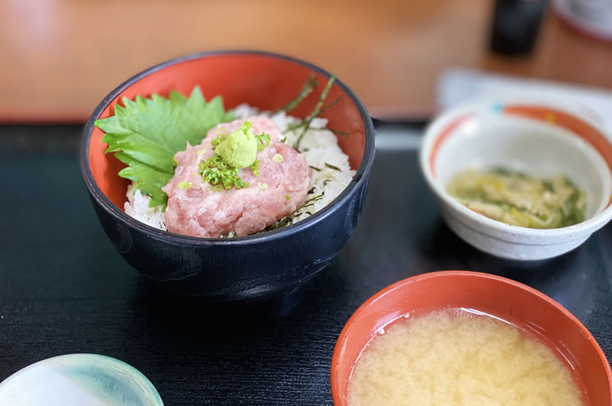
depth check: the pickled greens side dish at [520, 198] vs the bowl rim at [247, 238], which is farther

pickled greens side dish

Let me know the depth of the rice. [centimeters]

43.7

Is the distance from the camera to pixel [426, 283] greater than the distance to pixel [42, 256]? Reply YES or NO.

NO

